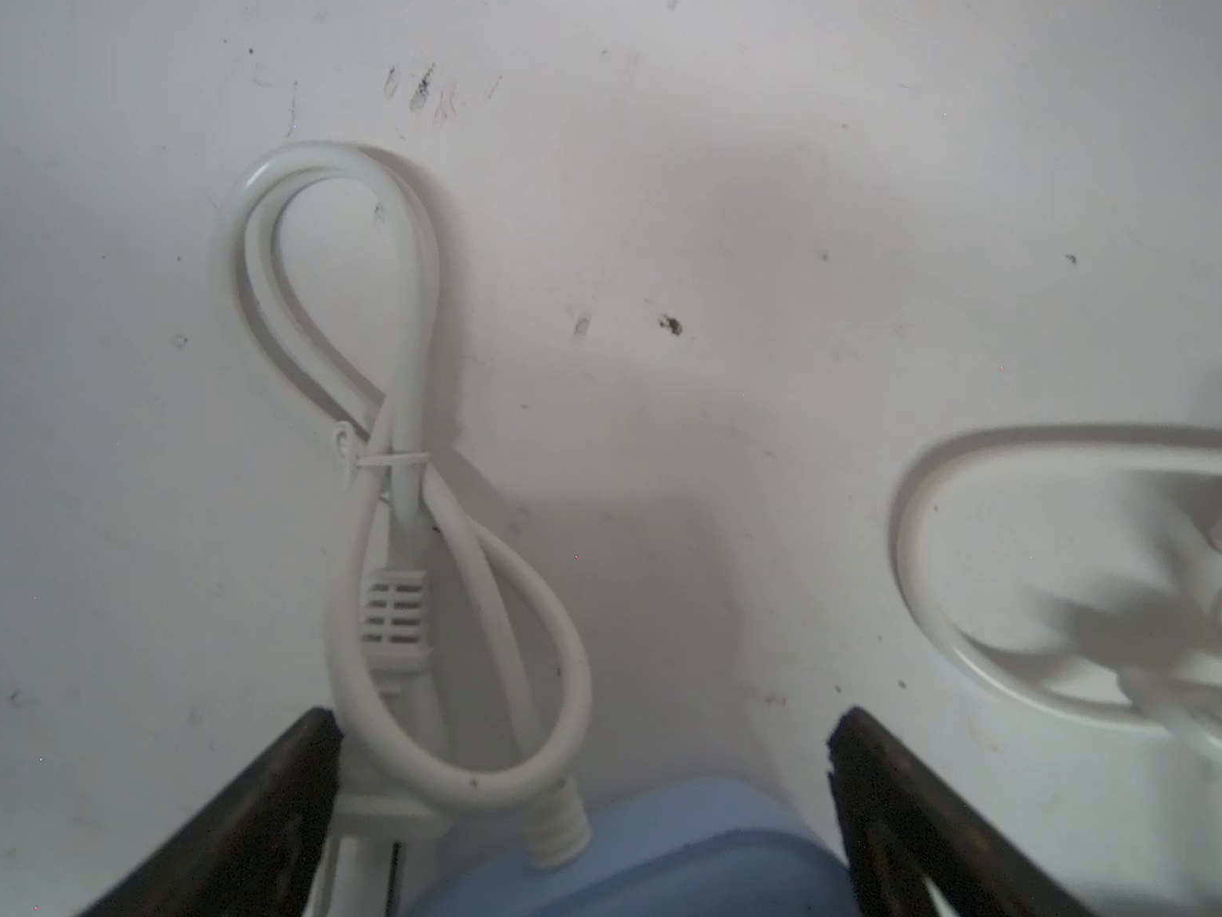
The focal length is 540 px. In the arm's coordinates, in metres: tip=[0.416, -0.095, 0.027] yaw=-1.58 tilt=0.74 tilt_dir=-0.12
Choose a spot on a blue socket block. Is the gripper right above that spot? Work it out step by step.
Blue socket block: pixel (647, 865)
Spot straight below the gripper: (569, 716)
Error right in the picture ~ 0.013 m
Error up in the picture ~ -0.020 m
Picture right, in the arm's axes = (cos(yaw), sin(yaw)) = (cos(-1.58), sin(-1.58)) = (-0.009, -1.000)
Picture up, in the arm's axes = (-sin(yaw), cos(yaw)) = (1.000, -0.009)
Move = error right * picture right + error up * picture up = 0.013 * (-0.009, -1.000) + (-0.020) * (1.000, -0.009) = (-0.020, -0.013) m
New position = tip + move = (0.416, -0.095) + (-0.020, -0.013) = (0.396, -0.108) m
Length of the move = sqrt((-0.020)**2 + (-0.013)**2) = 0.024 m
Lined up (within 0.02 m)? 0.024 >= 0.02, so no
